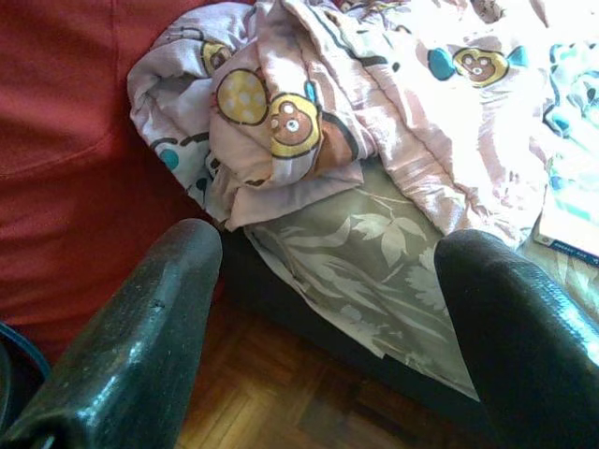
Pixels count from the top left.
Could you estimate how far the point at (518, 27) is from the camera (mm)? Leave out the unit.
578
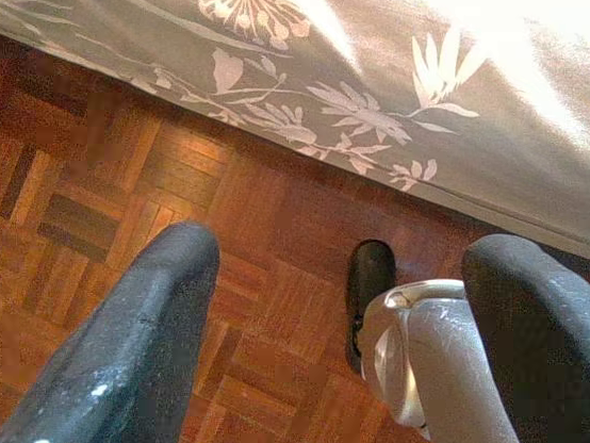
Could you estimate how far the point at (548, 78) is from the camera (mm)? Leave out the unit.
233
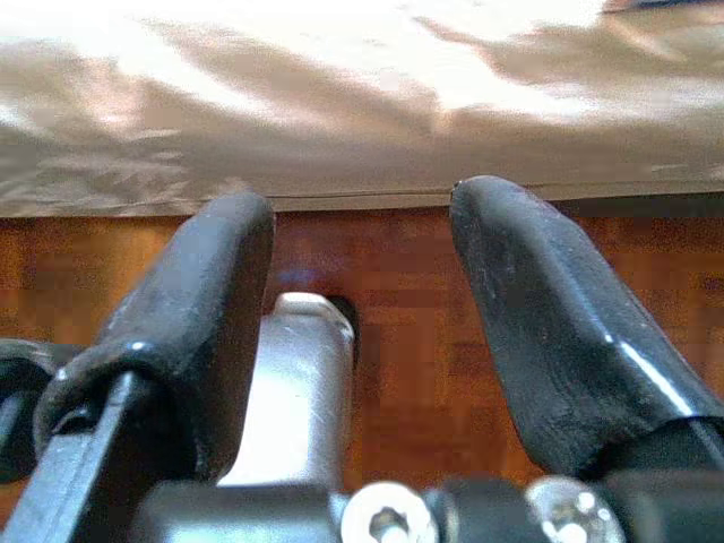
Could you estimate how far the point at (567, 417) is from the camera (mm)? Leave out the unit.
60
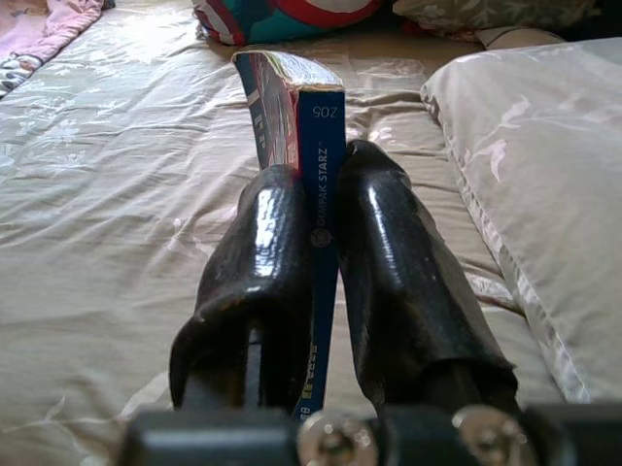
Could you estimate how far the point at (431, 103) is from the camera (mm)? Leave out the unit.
656
